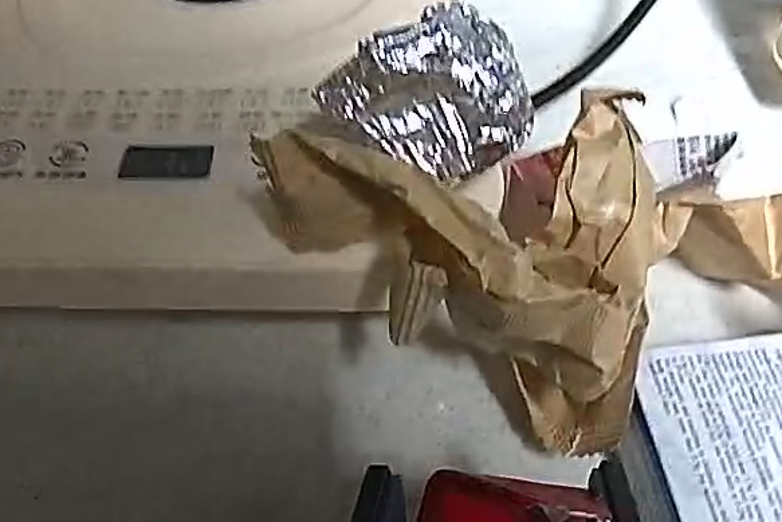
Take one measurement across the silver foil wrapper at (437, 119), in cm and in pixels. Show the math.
Actual size ~ 3.6 cm
Opposite edges: (392, 28), (466, 177)
Size in the image = sqrt((466 - 392)**2 + (177 - 28)**2) = 166 px
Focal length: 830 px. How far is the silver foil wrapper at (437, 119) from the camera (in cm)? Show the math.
Distance = focal length * actual size / size in the image = 830 * 3.6 / 166 = 18.0 cm
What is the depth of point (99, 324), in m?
0.190
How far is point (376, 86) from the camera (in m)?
0.173
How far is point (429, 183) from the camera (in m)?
0.157
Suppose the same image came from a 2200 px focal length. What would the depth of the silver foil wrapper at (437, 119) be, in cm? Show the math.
Distance = focal length * actual size / size in the image = 2200 * 3.6 / 166 = 47.7 cm
